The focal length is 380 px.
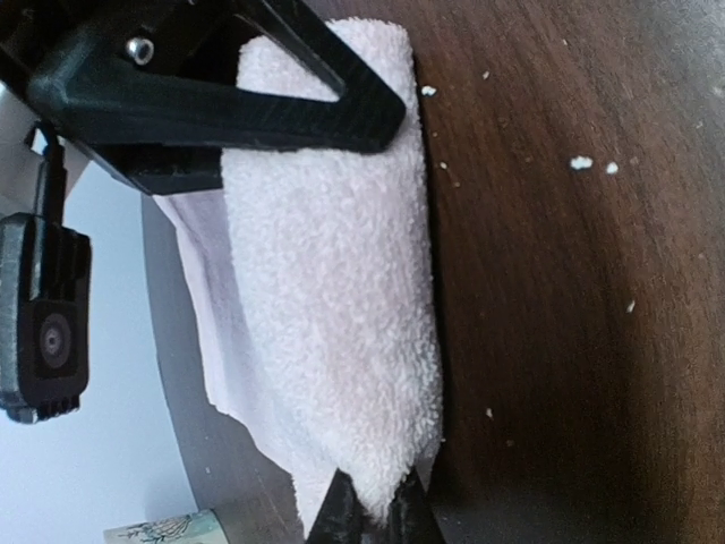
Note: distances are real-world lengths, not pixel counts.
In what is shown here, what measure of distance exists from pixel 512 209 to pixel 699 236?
0.044 m

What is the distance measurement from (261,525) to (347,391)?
24.1 centimetres

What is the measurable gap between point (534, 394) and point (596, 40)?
84 mm

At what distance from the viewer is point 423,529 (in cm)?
6.2

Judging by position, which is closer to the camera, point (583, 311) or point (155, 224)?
point (583, 311)

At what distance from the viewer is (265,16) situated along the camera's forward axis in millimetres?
74

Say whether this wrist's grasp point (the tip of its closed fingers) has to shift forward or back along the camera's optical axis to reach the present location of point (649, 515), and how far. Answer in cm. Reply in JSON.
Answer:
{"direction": "back", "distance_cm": 3.3}

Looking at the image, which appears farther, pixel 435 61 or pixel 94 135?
pixel 435 61

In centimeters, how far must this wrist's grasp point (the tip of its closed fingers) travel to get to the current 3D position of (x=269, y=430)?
11.1

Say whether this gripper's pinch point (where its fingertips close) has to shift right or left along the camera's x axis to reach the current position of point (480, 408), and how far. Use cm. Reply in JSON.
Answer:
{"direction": "right", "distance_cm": 2.8}

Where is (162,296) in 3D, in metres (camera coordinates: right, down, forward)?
(-0.252, 0.015, 0.412)

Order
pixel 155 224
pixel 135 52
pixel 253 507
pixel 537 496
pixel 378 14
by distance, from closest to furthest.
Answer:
pixel 135 52 < pixel 537 496 < pixel 378 14 < pixel 253 507 < pixel 155 224

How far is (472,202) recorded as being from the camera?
93 mm

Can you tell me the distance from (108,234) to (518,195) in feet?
2.021

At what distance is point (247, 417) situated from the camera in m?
0.209

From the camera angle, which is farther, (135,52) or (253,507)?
(253,507)

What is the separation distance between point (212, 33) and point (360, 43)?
40 mm

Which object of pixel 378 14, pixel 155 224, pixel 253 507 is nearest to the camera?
pixel 378 14

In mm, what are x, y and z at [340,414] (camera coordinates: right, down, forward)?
(-7, 28, 79)

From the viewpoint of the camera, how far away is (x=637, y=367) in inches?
2.56

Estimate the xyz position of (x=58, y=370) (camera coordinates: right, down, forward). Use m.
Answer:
(-0.088, 0.024, 0.080)

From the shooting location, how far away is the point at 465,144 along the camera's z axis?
0.093 m

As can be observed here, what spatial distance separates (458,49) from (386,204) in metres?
0.051

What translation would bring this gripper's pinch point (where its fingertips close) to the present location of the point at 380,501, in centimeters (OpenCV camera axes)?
(0.1, -0.5, -1.9)

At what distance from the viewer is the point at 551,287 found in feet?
0.261

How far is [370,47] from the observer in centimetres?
8.9

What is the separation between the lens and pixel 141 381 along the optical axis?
1.567 feet
